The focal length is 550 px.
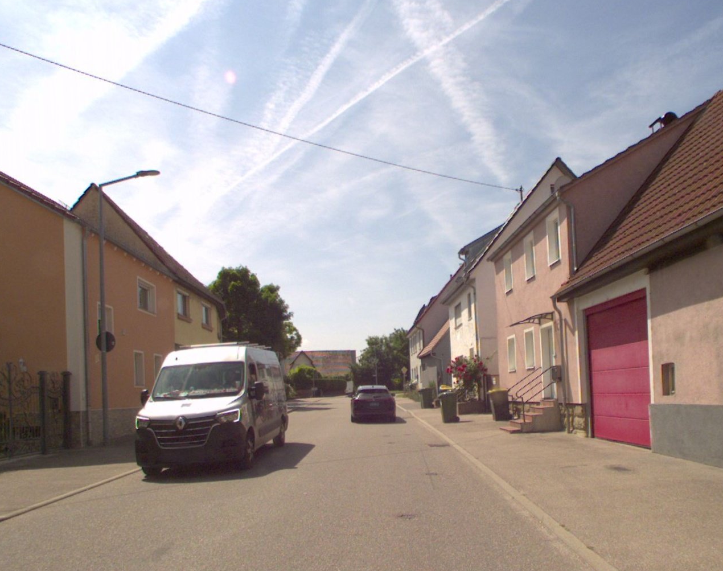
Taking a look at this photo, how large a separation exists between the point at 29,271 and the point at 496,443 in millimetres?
13238

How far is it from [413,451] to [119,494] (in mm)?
6059

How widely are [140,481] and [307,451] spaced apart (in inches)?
149

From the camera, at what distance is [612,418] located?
11456 mm

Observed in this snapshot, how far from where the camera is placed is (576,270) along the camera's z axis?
1335cm

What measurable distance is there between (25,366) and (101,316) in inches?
91.8

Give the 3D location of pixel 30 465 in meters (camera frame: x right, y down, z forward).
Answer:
(-7.31, 3.94, 12.05)

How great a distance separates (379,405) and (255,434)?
10.1 meters

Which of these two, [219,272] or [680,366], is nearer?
[680,366]

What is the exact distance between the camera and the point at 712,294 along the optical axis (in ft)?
26.9

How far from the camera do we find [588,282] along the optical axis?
11788 millimetres

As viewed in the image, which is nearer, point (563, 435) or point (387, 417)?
point (563, 435)

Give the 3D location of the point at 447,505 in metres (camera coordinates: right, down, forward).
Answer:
(1.07, 2.71, 6.53)

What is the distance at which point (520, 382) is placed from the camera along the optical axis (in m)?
17.4

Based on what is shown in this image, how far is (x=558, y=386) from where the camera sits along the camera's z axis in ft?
46.1

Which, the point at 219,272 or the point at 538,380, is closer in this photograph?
the point at 538,380

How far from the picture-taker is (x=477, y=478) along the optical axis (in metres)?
8.35

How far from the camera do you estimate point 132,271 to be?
19780 mm

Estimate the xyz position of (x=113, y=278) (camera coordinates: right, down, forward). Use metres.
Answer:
(-7.83, -0.12, 18.19)

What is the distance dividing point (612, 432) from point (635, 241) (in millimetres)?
4039

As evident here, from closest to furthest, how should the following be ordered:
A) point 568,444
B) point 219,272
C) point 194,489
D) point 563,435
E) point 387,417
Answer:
point 194,489 → point 568,444 → point 563,435 → point 387,417 → point 219,272

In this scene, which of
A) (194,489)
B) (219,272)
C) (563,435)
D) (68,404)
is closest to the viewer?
(194,489)

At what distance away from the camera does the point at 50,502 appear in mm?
7892
